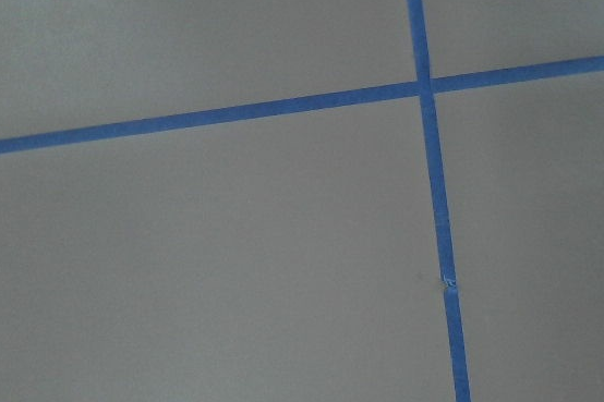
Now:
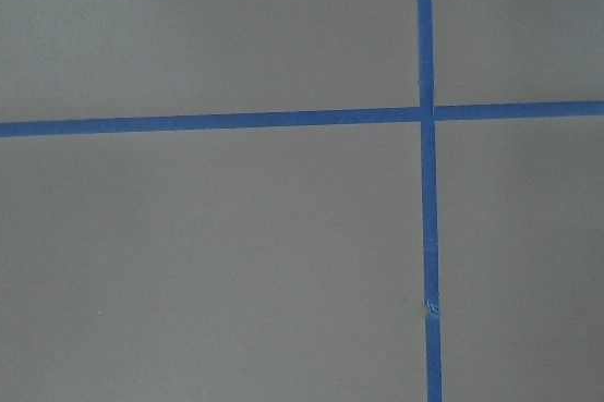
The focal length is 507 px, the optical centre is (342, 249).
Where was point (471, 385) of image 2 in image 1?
[495, 356]
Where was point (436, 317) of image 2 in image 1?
[454, 291]
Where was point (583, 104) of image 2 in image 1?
[584, 60]
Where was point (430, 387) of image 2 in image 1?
[454, 361]
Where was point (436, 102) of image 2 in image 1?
[433, 75]
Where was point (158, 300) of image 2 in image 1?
[175, 300]
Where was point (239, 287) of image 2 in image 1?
[254, 280]
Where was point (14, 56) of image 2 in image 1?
[8, 71]
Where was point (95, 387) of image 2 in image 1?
[122, 392]
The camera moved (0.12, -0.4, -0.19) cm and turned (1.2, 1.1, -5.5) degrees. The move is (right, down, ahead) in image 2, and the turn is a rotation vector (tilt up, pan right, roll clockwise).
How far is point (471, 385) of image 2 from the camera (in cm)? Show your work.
Match in image 1: (495, 356)
Lens distortion: small
Corrected for the turn = (495, 356) rotated by (-1.2, -1.1, 5.5) degrees = (474, 380)
Disparity in y = 380 - 385 = -5 px, too small to triangulate
Depth by eye ≈ 34.9 cm
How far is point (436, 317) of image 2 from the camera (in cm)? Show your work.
Match in image 1: (454, 291)
Lens distortion: small
Corrected for the turn = (454, 291) rotated by (-1.2, -1.1, 5.5) degrees = (439, 312)
Disparity in y = 312 - 317 = -5 px, too small to triangulate
Depth by eye ≈ 34.9 cm
